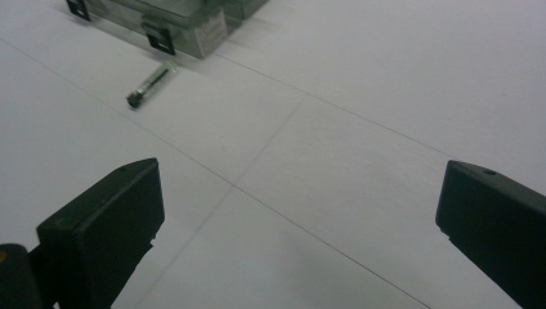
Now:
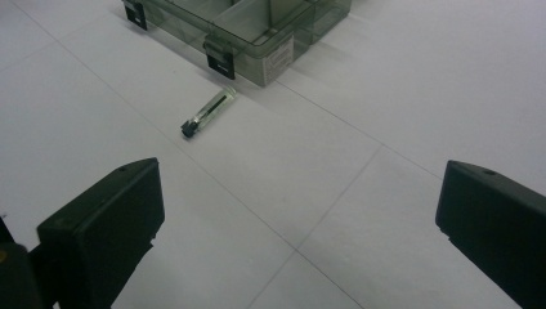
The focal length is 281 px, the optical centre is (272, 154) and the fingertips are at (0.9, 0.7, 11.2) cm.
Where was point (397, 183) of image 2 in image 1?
[321, 123]
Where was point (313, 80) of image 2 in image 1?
[247, 49]
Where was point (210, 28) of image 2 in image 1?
[145, 8]
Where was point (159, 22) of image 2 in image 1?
[102, 13]
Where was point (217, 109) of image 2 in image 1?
[160, 81]
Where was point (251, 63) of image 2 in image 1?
[189, 39]
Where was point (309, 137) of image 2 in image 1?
[244, 95]
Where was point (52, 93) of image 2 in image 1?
out of view
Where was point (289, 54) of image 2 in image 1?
[222, 27]
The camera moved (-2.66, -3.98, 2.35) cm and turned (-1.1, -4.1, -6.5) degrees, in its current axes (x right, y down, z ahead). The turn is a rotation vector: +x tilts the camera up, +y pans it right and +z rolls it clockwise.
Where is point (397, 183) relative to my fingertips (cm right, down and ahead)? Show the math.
Same point in image 1: (321, 123)
Lens distortion: small
Without the rotation = (321, 123) rotated by (1.1, 4.1, 6.5) degrees = (346, 124)
Parallax in y = 124 - 183 = -59 px
Pixels from centre = 124 - 154 = -30 px
Depth = (focal length · move down - pixels from centre · move ahead) / parallax = (281 · (-3.98) - (-30) · 2.35) / (-59) = (-1118.38 - (-70.5)) / (-59) = -1047.88 / (-59) = 17.8 cm
Right of the camera = (x - centre x) · depth / focal length = (397 - 272) · 17.8 / 281 = 7.9 cm
Down from the camera = (y - centre y) · depth / focal length = (183 - 154) · 17.8 / 281 = 1.8 cm
Offset = (right, down, depth) - fingertips = (7.9, 1.8, 17.8) - (0.9, 0.7, 11.2) = (7.0, 1.1, 6.6) cm
Between the fingers? no
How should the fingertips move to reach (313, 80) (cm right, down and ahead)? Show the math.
Same point in image 1: (247, 49)
Lens distortion: small
Without the rotation = (247, 49) rotated by (1.1, 4.1, 6.5) degrees = (279, 42)
Parallax in y = 42 - 80 = -38 px
Pixels from centre = 42 - 154 = -112 px
Depth = (focal length · move down - pixels from centre · move ahead) / parallax = (281 · (-3.98) - (-112) · 2.35) / (-38) = (-1118.38 - (-263.2)) / (-38) = -855.18 / (-38) = 22.5 cm
Right of the camera = (x - centre x) · depth / focal length = (313 - 272) · 22.5 / 281 = 3.3 cm
Down from the camera = (y - centre y) · depth / focal length = (80 - 154) · 22.5 / 281 = -5.9 cm
Offset = (right, down, depth) - fingertips = (3.3, -5.9, 22.5) - (0.9, 0.7, 11.2) = (2.4, -6.6, 11.3) cm
Between the fingers? no
